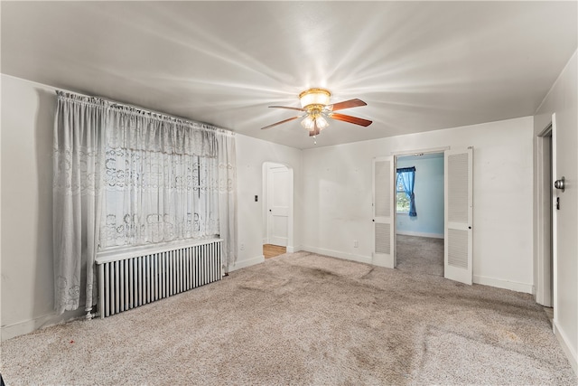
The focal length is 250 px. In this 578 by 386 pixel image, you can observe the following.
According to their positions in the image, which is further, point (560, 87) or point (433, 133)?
point (433, 133)

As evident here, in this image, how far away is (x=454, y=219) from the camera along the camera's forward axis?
155 inches

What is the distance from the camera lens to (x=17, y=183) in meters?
2.35

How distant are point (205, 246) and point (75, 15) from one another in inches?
113

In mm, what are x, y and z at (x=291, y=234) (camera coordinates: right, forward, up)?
(51, 5715, -946)

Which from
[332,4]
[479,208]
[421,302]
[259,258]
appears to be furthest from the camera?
[259,258]

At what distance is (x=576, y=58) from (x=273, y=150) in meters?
4.09

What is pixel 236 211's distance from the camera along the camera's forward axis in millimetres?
4262

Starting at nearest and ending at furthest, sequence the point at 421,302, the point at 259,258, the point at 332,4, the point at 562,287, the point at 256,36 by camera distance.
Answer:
the point at 332,4, the point at 256,36, the point at 562,287, the point at 421,302, the point at 259,258

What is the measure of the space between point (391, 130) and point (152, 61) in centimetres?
355

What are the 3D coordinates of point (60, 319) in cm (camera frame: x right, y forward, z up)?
(-233, 257, -129)

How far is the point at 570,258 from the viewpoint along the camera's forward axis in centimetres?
202

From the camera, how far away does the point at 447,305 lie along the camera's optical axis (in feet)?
9.86

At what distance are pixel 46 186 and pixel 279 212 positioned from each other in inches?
176

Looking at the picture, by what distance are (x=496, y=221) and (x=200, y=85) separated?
14.2ft

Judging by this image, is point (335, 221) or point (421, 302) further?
point (335, 221)

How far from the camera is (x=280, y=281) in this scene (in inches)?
150

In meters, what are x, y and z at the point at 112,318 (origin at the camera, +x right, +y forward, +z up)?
(-1.87, 2.65, -1.33)

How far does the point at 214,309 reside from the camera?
9.45 feet

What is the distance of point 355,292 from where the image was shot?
3.40 metres

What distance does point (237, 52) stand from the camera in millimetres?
1905

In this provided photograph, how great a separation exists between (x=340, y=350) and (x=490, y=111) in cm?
341

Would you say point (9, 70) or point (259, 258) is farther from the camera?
point (259, 258)
